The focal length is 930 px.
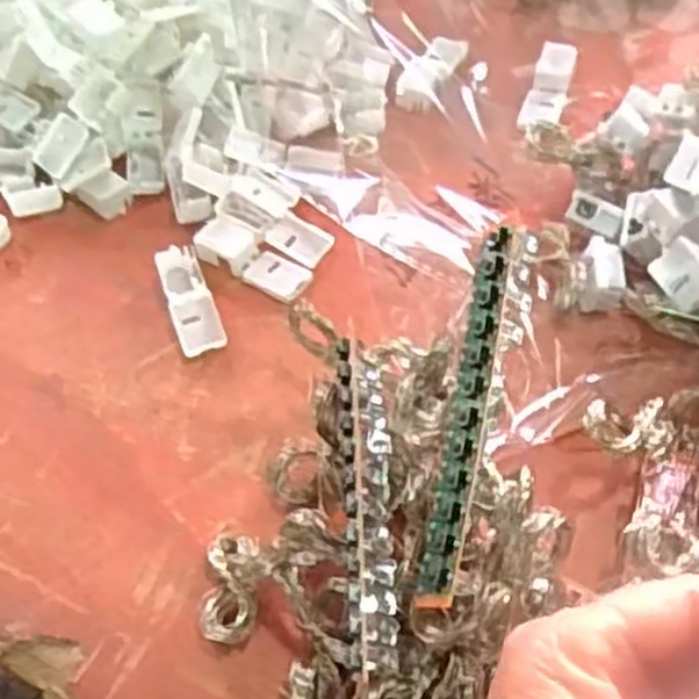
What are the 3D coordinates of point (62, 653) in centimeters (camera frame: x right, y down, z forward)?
(-10.6, 11.2, 32.9)

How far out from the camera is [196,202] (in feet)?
1.51

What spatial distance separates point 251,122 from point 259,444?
0.18 metres

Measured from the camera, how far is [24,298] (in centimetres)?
44.3

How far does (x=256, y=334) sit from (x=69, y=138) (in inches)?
5.90

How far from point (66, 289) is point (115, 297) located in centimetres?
2.6

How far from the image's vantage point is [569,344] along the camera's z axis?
406mm

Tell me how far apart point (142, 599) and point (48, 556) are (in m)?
0.04

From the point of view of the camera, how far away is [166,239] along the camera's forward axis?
1.499ft

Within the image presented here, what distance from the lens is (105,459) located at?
37.9 centimetres

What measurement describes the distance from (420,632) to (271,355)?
0.533ft

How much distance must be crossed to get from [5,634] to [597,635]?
0.731 feet

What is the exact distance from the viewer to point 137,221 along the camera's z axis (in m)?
0.47

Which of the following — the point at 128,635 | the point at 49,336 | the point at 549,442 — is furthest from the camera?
the point at 49,336

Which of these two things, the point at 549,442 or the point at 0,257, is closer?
the point at 549,442

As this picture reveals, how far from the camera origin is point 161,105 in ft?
1.60

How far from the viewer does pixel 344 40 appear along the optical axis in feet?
1.70

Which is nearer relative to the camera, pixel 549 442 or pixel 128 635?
pixel 128 635

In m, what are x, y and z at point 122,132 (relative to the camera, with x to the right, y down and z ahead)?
(-0.111, -0.102, 0.481)

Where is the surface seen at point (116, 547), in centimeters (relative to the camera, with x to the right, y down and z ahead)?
(-9.0, 7.8, 35.3)

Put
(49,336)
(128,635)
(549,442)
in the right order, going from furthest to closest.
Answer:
1. (49,336)
2. (549,442)
3. (128,635)

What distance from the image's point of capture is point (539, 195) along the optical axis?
0.47 meters

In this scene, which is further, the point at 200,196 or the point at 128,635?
the point at 200,196
